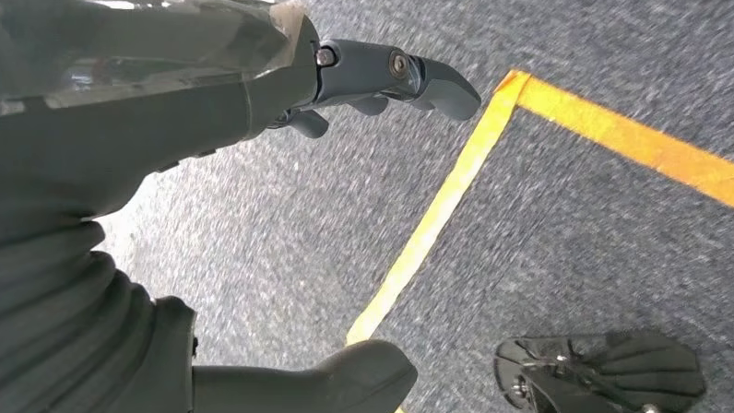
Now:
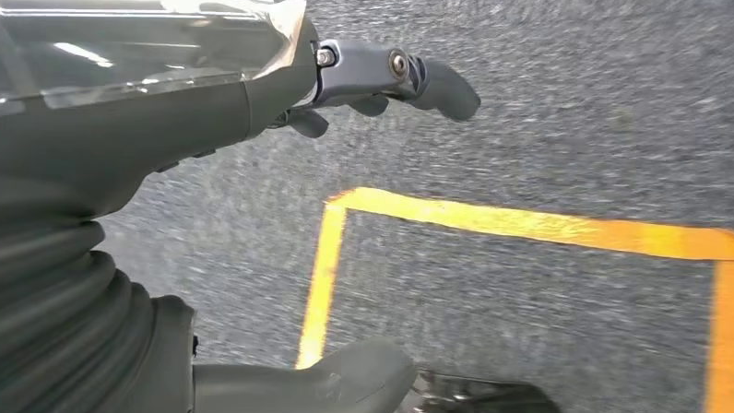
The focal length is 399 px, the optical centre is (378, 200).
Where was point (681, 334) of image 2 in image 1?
out of view
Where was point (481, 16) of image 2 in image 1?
out of view
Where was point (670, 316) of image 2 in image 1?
out of view
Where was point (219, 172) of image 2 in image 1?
[285, 162]
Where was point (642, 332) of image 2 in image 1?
out of view
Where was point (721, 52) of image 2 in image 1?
out of view
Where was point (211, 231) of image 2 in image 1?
[285, 221]
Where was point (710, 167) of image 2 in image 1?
out of view
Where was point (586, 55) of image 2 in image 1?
out of view
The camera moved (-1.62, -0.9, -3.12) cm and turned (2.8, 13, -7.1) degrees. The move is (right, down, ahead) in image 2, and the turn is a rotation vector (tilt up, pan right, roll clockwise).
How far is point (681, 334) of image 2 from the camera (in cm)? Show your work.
Match in image 1: out of view, so can't triangulate
Depth ≈ 22.9 cm
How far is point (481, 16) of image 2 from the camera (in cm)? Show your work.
Match in image 1: out of view, so can't triangulate
Depth ≈ 31.8 cm
